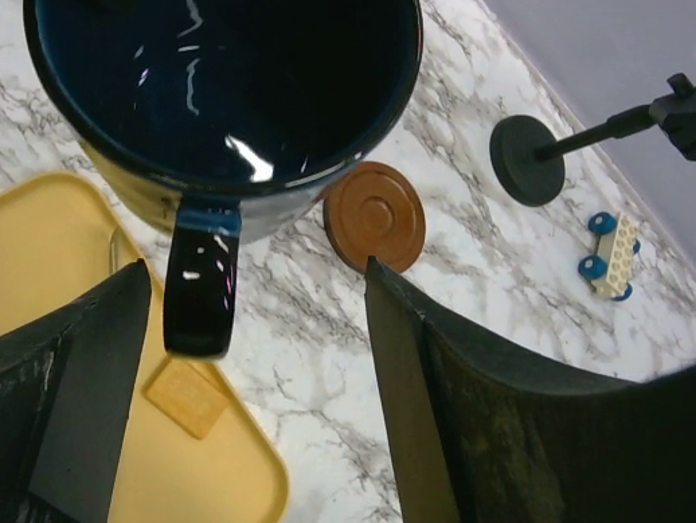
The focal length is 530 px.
Input: Would the gripper have to move left or right to meet the tray at (19,256)?
Output: Left, no doubt.
Input: Which is closer to the manipulator's fingertips, the brown coaster at (374,209) or the blue mug?
Output: It's the blue mug.
Input: Work out how far the tray at (19,256) is from the camera's viewpoint.
Output: Depth: 361 millimeters.
